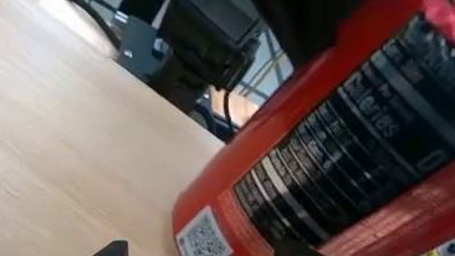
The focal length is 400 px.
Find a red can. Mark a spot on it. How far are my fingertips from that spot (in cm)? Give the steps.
Where the fingertips would meet: at (208, 252), depth ≈ 10.9 cm
Red can: at (408, 138), depth ≈ 9.9 cm
Ahead = object depth - fingertip depth = 9.9 - 10.9 = -1.0 cm
Right of the fingertips ≈ 4.9 cm
Down from the fingertips ≈ -3.0 cm
Total distance = sqrt(ahead^2 + right^2 + down^2) = sqrt((-1.0)^2 + 4.9^2 + (-3.0)^2) = 5.8 cm
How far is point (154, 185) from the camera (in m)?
0.173
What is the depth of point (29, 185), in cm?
14.0
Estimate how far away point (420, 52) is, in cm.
9.5
